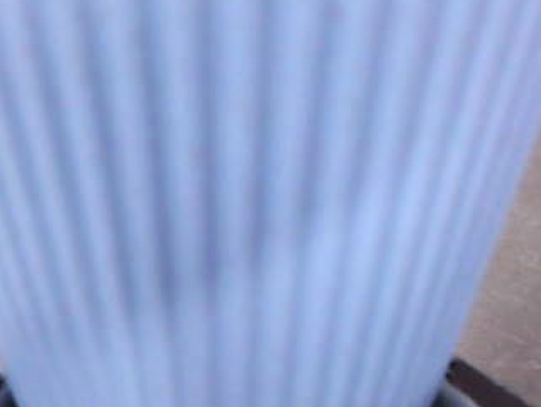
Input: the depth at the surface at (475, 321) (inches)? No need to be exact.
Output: 19 in
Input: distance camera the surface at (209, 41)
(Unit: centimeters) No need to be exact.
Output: 5 cm
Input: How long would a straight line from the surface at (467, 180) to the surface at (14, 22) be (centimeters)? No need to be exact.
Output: 4 cm
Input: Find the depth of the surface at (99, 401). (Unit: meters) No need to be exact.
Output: 0.08 m
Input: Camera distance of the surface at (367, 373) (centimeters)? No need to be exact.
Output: 8 cm
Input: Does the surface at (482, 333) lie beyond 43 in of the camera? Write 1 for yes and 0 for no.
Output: 0
